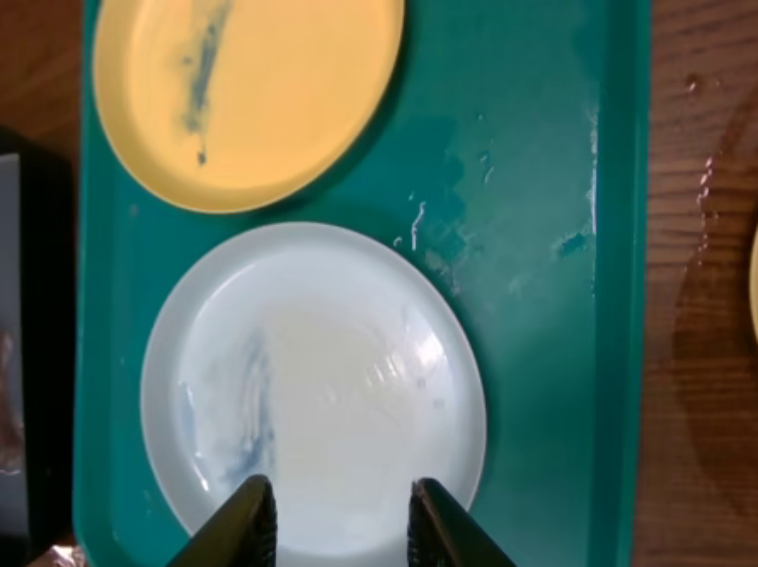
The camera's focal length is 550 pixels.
- Which half of the frame is the worse place to drop a tool that must not touch the part of the plate near 239,84, right or left? Return JSON.
- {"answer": "left"}
- After flipping this image so left swaps with right, is the plate near 239,84 on the right or left? Return JSON.
- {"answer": "right"}
